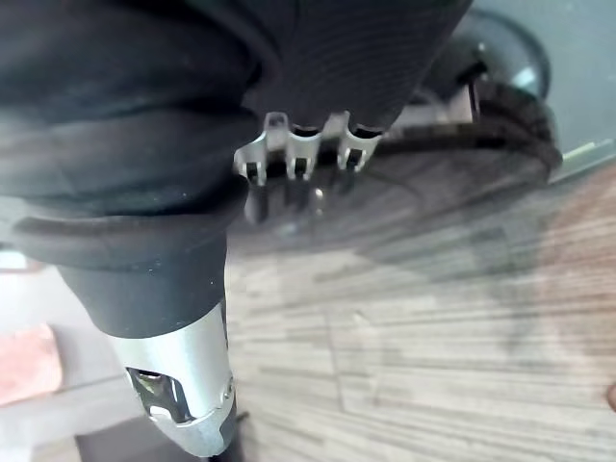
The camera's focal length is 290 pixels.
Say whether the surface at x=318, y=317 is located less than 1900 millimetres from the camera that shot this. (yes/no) yes
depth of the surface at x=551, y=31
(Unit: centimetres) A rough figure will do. 18 centimetres
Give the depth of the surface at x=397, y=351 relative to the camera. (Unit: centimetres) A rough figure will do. 76 centimetres
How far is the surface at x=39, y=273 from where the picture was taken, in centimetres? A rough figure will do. 125 centimetres
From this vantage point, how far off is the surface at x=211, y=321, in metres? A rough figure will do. 0.08 metres
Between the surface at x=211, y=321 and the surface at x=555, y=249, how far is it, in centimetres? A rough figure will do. 63 centimetres
